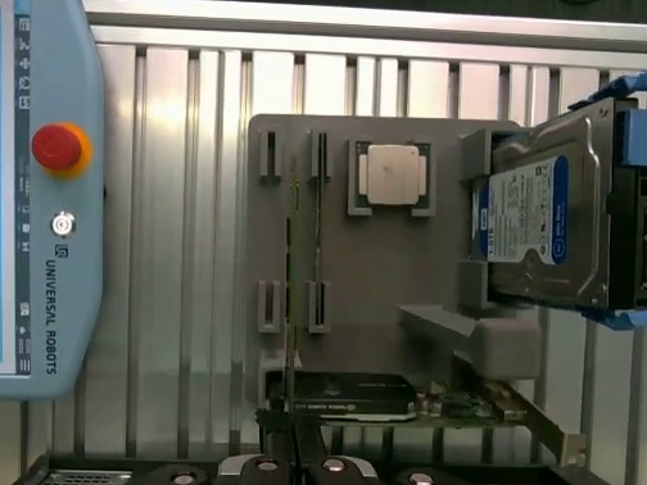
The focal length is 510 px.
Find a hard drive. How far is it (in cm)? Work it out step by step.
Location: (561, 213)
Edge pixels: (559, 305), (566, 114)
Apparent size = √((566 − 559)² + (305 − 114)²) = 191 px
True size ≈ 10.2 cm
Depth = focal length × true size ÷ apparent size = 510 × 10.2 ÷ 191 = 27.2 cm
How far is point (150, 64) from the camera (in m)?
0.38
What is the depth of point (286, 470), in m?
0.11
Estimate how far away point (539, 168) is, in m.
0.29
